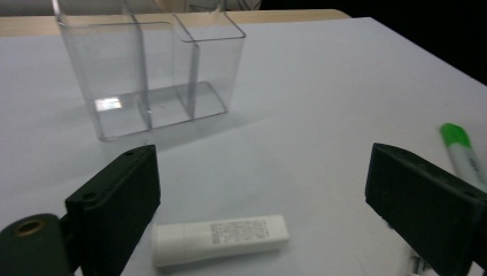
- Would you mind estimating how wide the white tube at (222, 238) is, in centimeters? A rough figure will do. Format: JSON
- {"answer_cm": 2}
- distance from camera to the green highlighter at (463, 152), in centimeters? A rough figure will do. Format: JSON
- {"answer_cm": 28}
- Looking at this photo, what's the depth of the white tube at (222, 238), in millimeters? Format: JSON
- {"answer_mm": 156}
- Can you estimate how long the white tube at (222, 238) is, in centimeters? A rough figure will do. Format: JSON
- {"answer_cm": 9}
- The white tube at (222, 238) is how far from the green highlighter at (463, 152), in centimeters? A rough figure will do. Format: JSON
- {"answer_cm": 30}
